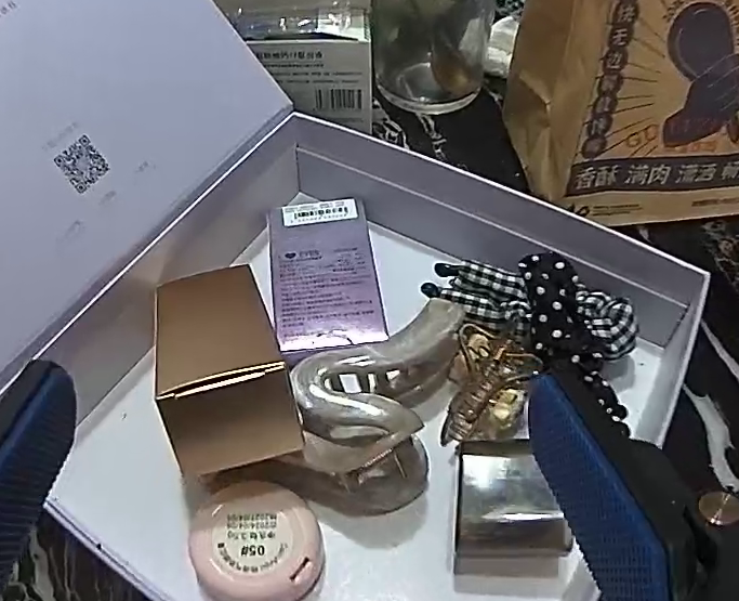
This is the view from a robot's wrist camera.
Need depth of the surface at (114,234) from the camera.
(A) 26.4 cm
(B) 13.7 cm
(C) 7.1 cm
A

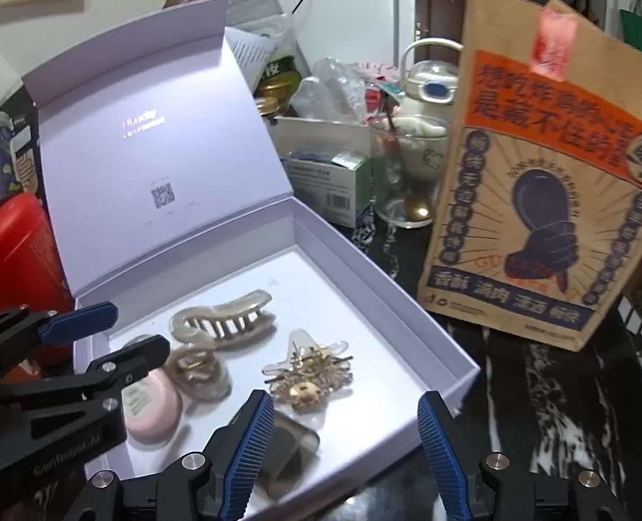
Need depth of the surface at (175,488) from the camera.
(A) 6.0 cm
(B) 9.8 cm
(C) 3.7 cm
A

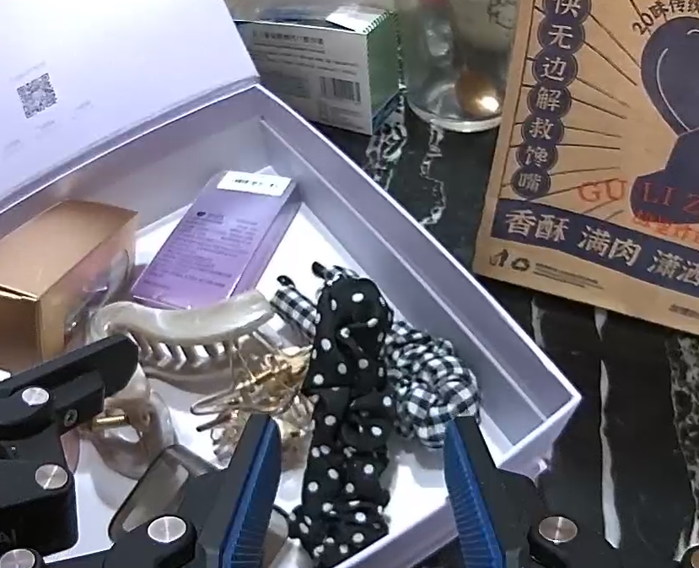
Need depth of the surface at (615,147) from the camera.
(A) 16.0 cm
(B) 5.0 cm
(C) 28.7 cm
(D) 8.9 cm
A

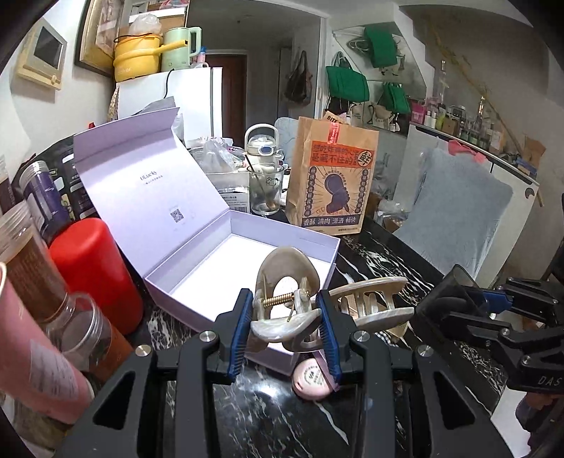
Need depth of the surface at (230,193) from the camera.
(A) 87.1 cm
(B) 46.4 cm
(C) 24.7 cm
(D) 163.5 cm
B

